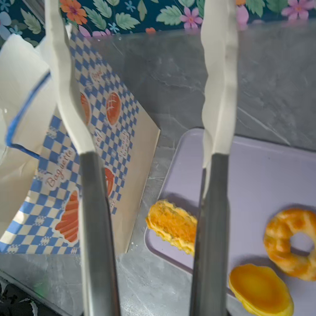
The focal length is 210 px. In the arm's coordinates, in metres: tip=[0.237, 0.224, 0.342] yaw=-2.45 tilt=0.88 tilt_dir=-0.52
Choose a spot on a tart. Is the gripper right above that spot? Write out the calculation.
Tart: at (260, 291)
Spot straight below the gripper: (222, 272)
Offset right in the picture ≈ 0.055 m
Offset up in the picture ≈ -0.022 m
Picture right, in the arm's axes = (cos(yaw), sin(yaw)) = (cos(-2.45), sin(-2.45)) = (-0.770, -0.638)
Picture up, in the arm's axes = (-sin(yaw), cos(yaw)) = (0.638, -0.770)
Move = offset right × picture right + offset up × picture up = 0.055 × (-0.770, -0.638) + (-0.022) × (0.638, -0.770) = (-0.056, -0.018) m
Goal = tip + move = (0.237, 0.224) + (-0.056, -0.018) = (0.181, 0.206) m
Distance to move = √((-0.056)² + (-0.018)²) = 0.059 m
Lined up (within 0.02 m)? 0.059 ≥ 0.02, so no
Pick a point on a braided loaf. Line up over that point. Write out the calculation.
Braided loaf: at (172, 229)
Spot straight below the gripper: (222, 272)
Offset right in the picture ≈ -0.077 m
Offset up in the picture ≈ 0.070 m
Picture right, in the arm's axes = (cos(yaw), sin(yaw)) = (cos(-2.45), sin(-2.45)) = (-0.770, -0.638)
Picture up, in the arm's axes = (-sin(yaw), cos(yaw)) = (0.638, -0.770)
Move = offset right × picture right + offset up × picture up = -0.077 × (-0.770, -0.638) + 0.070 × (0.638, -0.770) = (0.104, -0.005) m
Goal = tip + move = (0.237, 0.224) + (0.104, -0.005) = (0.341, 0.219) m
Distance to move = √(0.104² + (-0.005)²) = 0.104 m
Lined up to begin with (within 0.02 m)? 0.104 ≥ 0.02, so no
